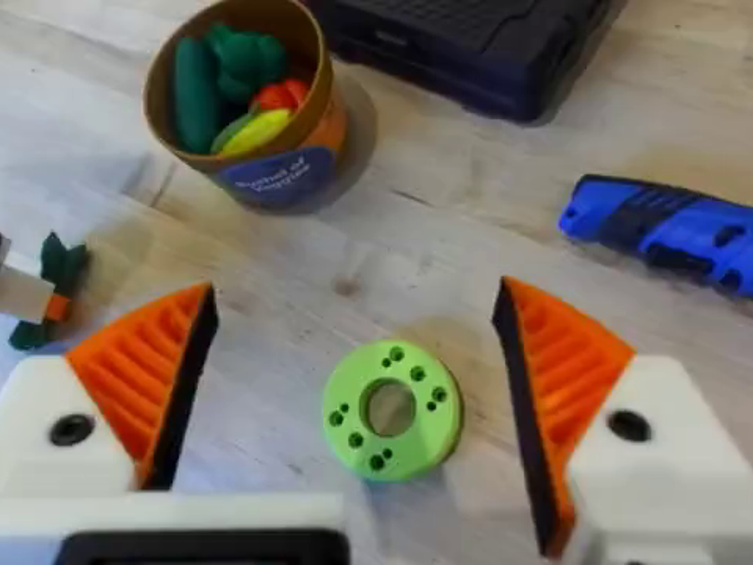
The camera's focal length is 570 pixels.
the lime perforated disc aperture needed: 88 millimeters
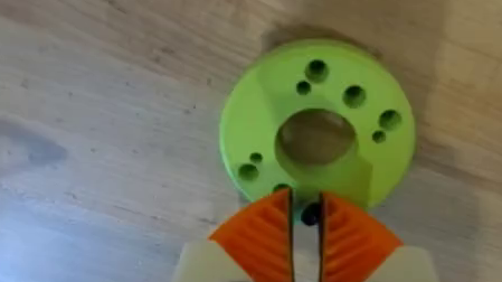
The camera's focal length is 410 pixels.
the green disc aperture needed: 94 millimeters
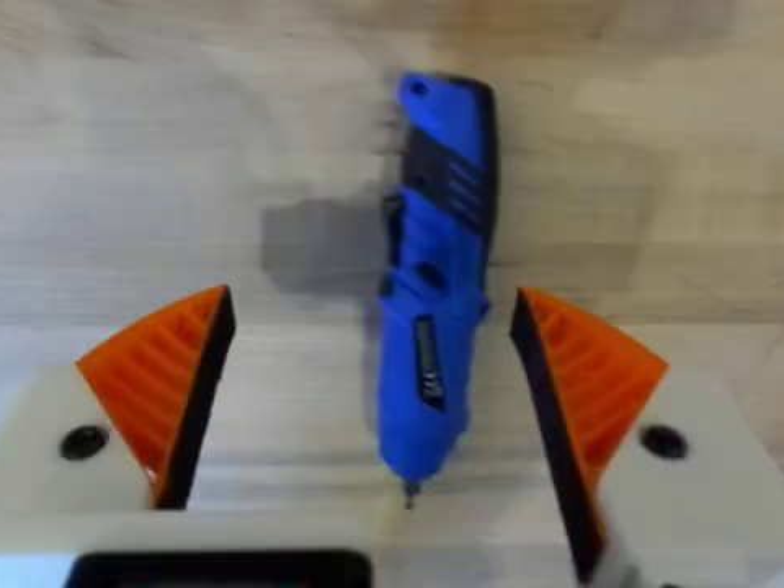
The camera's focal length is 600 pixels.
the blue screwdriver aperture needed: 50 millimeters
